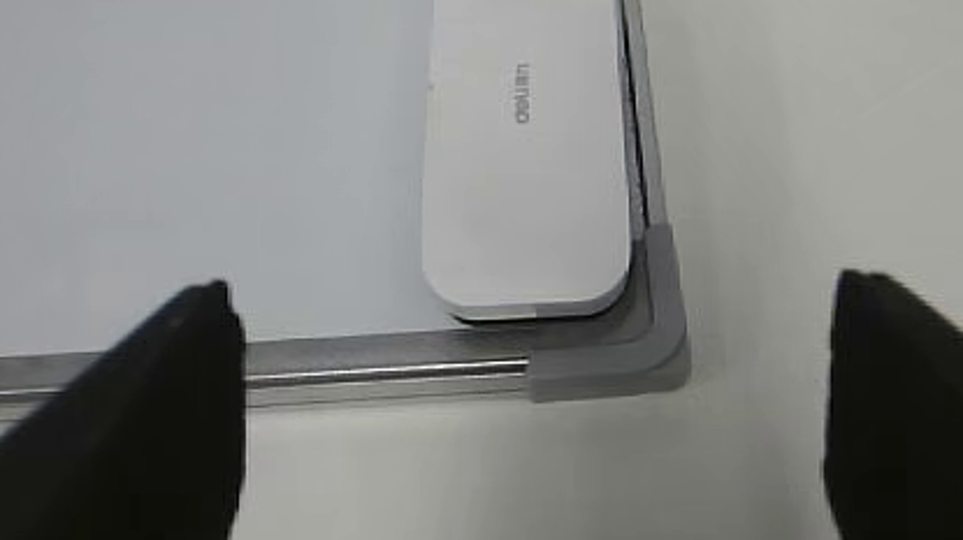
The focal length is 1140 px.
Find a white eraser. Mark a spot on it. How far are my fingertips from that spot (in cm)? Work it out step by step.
Where the fingertips would meet: pixel (530, 356), depth ≈ 12.1 cm
White eraser: pixel (523, 161), depth ≈ 34.4 cm
Forward = object depth - fingertip depth = 34.4 - 12.1 = 22.3 cm
Right of the fingertips ≈ -0.4 cm
Down from the fingertips ≈ -1.2 cm
Total distance = sqrt(forward^2 + right^2 + down^2) = sqrt(22.3^2 + (-0.4)^2 + (-1.2)^2) = 22.3 cm
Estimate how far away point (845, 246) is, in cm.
35.5
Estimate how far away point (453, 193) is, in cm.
34.0
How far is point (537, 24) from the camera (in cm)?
37.5
